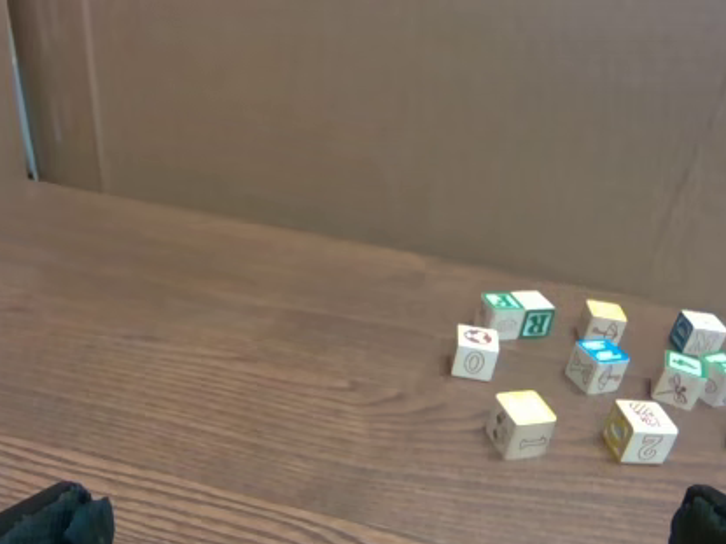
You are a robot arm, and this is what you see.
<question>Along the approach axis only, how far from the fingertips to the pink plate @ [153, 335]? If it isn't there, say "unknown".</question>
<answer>unknown</answer>
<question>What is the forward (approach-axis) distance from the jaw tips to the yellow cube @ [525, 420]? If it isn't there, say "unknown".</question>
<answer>roughly 0.213 m</answer>
